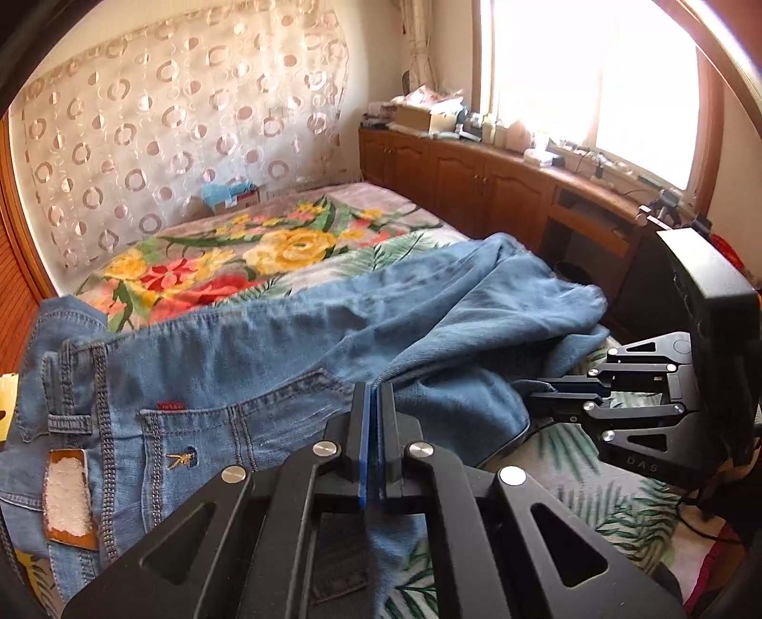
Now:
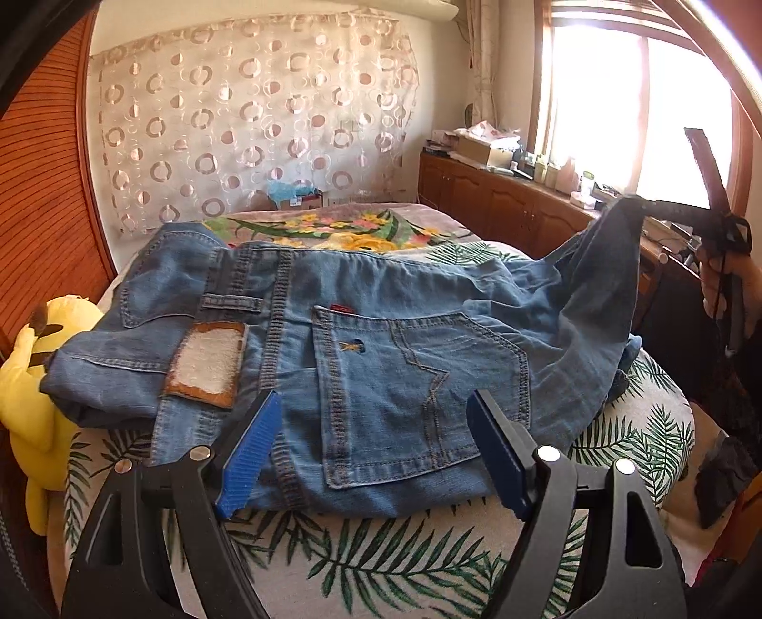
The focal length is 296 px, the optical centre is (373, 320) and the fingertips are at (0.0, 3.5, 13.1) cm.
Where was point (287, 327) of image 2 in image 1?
[118, 448]
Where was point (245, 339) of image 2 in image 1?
[87, 469]
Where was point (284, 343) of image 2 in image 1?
[118, 469]
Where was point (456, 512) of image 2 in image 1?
out of view
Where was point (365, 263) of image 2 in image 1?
[191, 332]
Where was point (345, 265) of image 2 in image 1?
[165, 345]
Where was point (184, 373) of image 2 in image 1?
[53, 515]
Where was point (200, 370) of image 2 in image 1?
[63, 510]
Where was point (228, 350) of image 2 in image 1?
[77, 484]
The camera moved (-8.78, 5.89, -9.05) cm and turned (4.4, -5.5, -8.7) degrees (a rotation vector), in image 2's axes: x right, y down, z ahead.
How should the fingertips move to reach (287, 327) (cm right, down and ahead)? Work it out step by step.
Match in image 1: (118, 448)
Lens distortion: too large to triangulate
Depth by eye ~ 21.0 cm
Right of the camera ~ -6.3 cm
Down from the camera ~ 0.5 cm
From the fingertips = (right, down, depth) - fingertips = (-6.3, 0.5, 21.0) - (0.0, 3.5, 13.1) = (-6.3, -3.0, 7.9) cm
Between the fingers? no
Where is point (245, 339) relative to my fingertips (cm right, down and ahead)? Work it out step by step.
Match in image 1: (87, 469)
Lens distortion: too large to triangulate
Depth by eye ~ 19.5 cm
Right of the camera ~ -9.0 cm
Down from the camera ~ 1.3 cm
From the fingertips = (right, down, depth) - fingertips = (-9.0, 1.3, 19.5) - (0.0, 3.5, 13.1) = (-9.0, -2.2, 6.4) cm
Between the fingers? no
